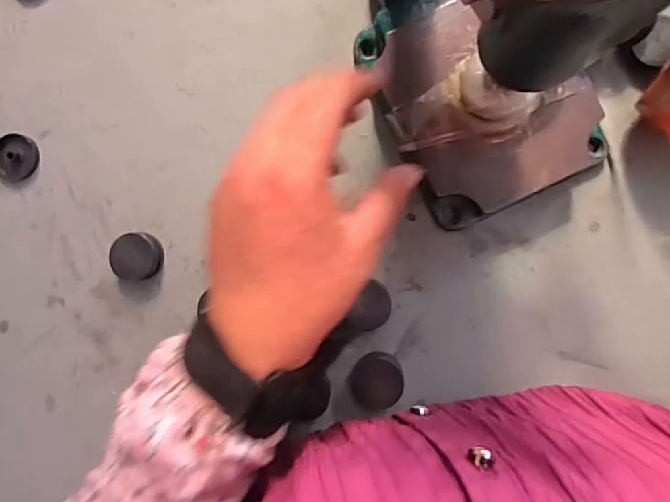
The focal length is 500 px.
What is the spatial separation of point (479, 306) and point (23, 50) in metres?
0.374

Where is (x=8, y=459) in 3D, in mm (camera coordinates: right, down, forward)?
(-232, 146, 370)

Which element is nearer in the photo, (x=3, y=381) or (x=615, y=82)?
(x=615, y=82)

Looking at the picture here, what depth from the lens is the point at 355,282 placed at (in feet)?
0.798

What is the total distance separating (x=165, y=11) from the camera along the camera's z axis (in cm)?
34.5

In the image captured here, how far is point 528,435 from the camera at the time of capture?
0.880 feet

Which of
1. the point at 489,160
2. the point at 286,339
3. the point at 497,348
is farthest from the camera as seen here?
the point at 497,348

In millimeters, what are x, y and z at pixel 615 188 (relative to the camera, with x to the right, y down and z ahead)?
(181, -42, 328)

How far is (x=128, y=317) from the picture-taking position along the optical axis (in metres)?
0.362

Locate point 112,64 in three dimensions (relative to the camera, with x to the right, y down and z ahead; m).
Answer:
(-0.162, -0.137, 0.350)

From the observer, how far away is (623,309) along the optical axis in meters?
0.335

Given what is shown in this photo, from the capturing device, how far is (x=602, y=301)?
33.7cm

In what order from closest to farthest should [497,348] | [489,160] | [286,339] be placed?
[286,339]
[489,160]
[497,348]

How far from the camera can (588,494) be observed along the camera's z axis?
22.4 centimetres

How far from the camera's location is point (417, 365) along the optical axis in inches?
13.66

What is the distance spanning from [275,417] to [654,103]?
0.905ft

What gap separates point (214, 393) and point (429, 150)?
18.4cm

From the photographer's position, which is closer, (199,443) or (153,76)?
(199,443)

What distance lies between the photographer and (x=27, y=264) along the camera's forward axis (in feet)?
1.187

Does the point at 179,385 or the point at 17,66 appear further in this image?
the point at 17,66

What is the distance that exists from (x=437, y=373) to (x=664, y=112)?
0.210 m

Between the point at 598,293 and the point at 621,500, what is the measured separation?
147mm
